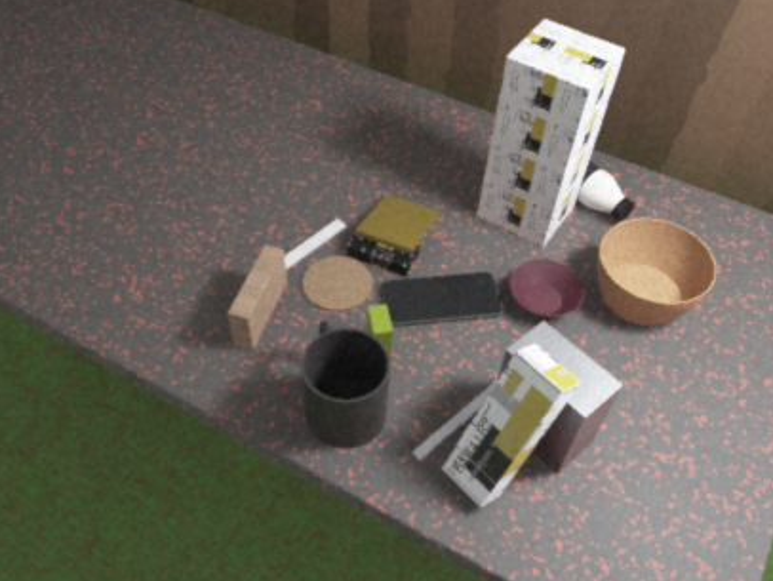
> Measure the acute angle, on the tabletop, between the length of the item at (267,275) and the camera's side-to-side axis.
73 degrees.
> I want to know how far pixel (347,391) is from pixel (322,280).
6.5 inches.
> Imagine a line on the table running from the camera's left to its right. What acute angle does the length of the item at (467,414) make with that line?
44 degrees.
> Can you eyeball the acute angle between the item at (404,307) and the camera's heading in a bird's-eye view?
79 degrees.
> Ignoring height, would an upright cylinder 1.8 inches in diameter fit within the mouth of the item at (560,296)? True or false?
True.
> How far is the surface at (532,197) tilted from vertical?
0 degrees.
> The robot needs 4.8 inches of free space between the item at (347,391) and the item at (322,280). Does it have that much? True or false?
False.
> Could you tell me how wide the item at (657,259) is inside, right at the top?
5.1 inches.
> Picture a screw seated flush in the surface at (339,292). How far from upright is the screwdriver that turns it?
0 degrees.
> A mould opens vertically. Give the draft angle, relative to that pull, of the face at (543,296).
89 degrees.
